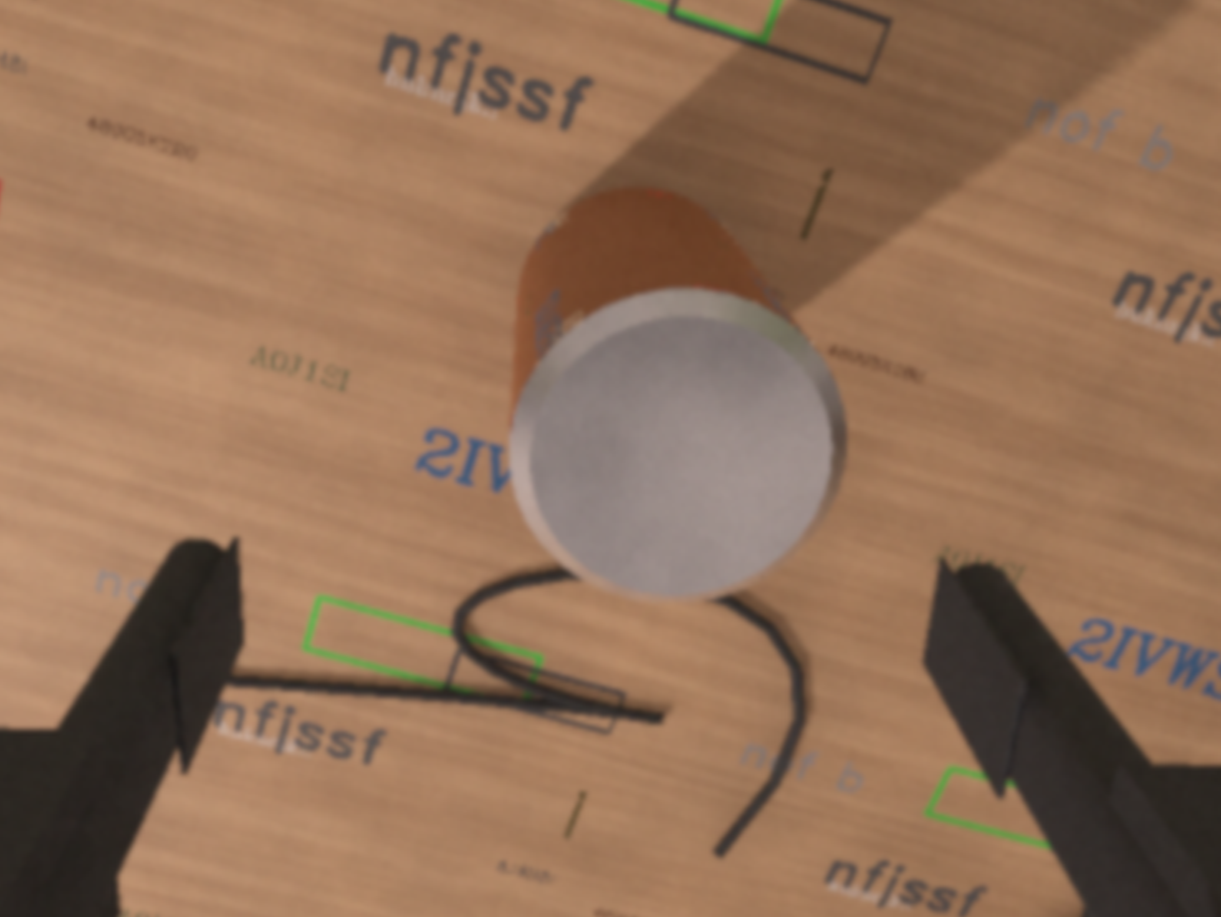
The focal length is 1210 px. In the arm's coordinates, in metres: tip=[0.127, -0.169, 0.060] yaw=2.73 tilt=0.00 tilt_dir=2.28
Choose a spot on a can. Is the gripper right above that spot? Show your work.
Can: pixel (666, 405)
Going straight down, the gripper lands at: (574, 452)
Offset right in the image ≈ 0.017 m
Offset up in the image ≈ 0.011 m
Image right, in the arm's axes = (cos(yaw), sin(yaw)) = (cos(2.73), sin(2.73)) = (-0.916, 0.400)
Image up, in the arm's axes = (-sin(yaw), cos(yaw)) = (-0.400, -0.916)
Move = offset right × image right + offset up × image up = 0.017 × (-0.916, 0.400) + 0.011 × (-0.400, -0.916) = (-0.020, -0.003) m
Goal = tip + move = (0.127, -0.169) + (-0.020, -0.003) = (0.107, -0.172) m
Distance to move = √((-0.020)² + (-0.003)²) = 0.02022 m
Lined up (within 0.02 m)? 0.02022 ≥ 0.02, so no
